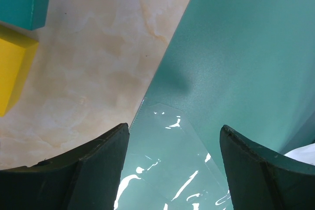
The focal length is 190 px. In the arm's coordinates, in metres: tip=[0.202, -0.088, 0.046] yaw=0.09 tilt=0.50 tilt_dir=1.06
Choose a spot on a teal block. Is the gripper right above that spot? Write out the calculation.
Teal block: pixel (16, 11)
Spot straight below the gripper: (161, 109)
Gap right in the picture ≈ -0.084 m
Gap up in the picture ≈ 0.084 m
Picture right, in the arm's axes = (cos(yaw), sin(yaw)) = (cos(0.09), sin(0.09)) = (0.996, 0.090)
Picture up, in the arm's axes = (-sin(yaw), cos(yaw)) = (-0.090, 0.996)
Move = gap right · picture right + gap up · picture up = -0.084 · (0.996, 0.090) + 0.084 · (-0.090, 0.996) = (-0.091, 0.076) m
Goal = tip + move = (0.202, -0.088) + (-0.091, 0.076) = (0.111, -0.012) m
Length of the move = √((-0.091)² + 0.076²) = 0.119 m
Lined up (within 0.02 m)? 0.119 ≥ 0.02, so no
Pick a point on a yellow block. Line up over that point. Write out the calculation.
Yellow block: pixel (3, 70)
Spot straight below the gripper: (161, 109)
Gap right in the picture ≈ -0.101 m
Gap up in the picture ≈ 0.053 m
Picture right, in the arm's axes = (cos(yaw), sin(yaw)) = (cos(0.09), sin(0.09)) = (0.996, 0.090)
Picture up, in the arm's axes = (-sin(yaw), cos(yaw)) = (-0.090, 0.996)
Move = gap right · picture right + gap up · picture up = -0.101 · (0.996, 0.090) + 0.053 · (-0.090, 0.996) = (-0.105, 0.044) m
Goal = tip + move = (0.202, -0.088) + (-0.105, 0.044) = (0.097, -0.044) m
Length of the move = √((-0.105)² + 0.044²) = 0.114 m
Lined up before moving (within 0.02 m)? 0.114 ≥ 0.02, so no
